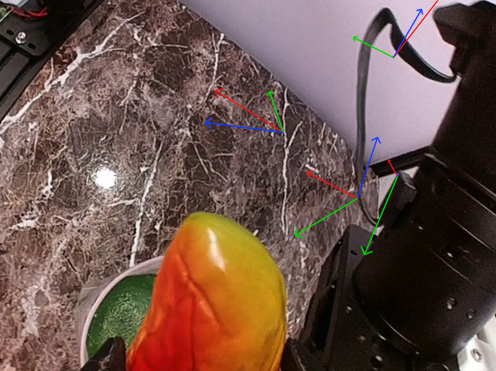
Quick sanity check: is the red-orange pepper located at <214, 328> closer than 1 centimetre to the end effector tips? No.
